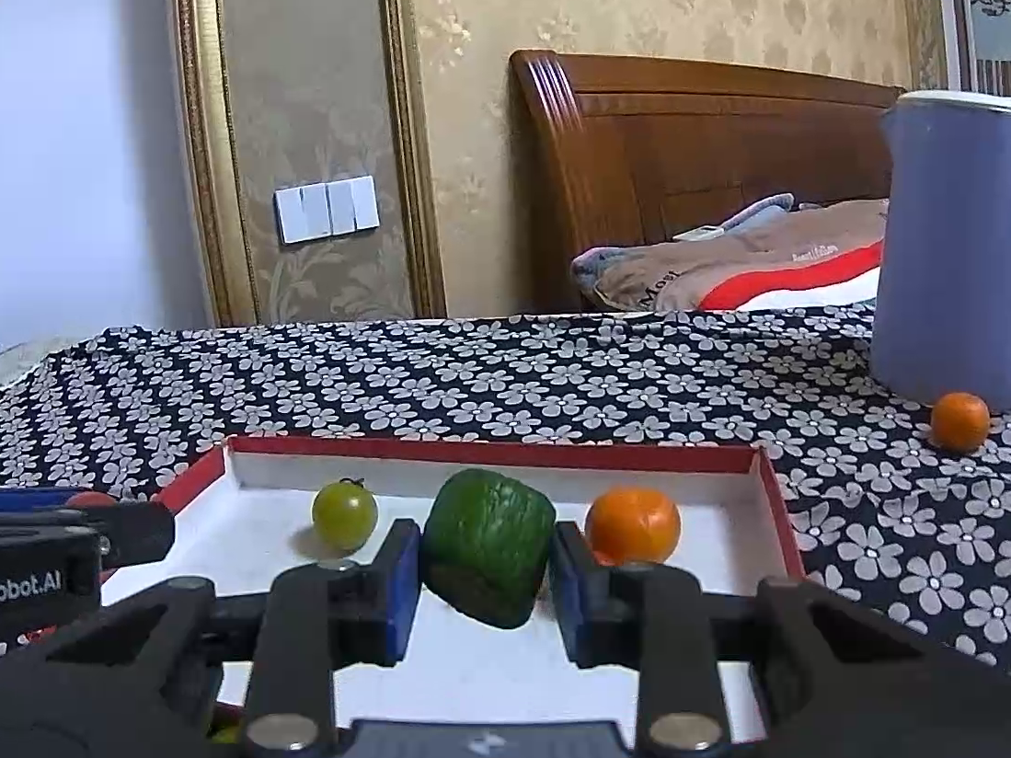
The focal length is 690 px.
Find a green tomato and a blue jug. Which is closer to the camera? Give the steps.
Green tomato: at (343, 510), depth ≈ 33.8 cm
Blue jug: at (966, 315), depth ≈ 40.8 cm
Compare the depths: 33.8 < 40.8
Closer: green tomato
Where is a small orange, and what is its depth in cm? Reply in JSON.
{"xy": [961, 419], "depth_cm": 36.1}
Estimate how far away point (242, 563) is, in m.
0.339
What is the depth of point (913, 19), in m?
2.087
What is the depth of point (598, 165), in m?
1.308
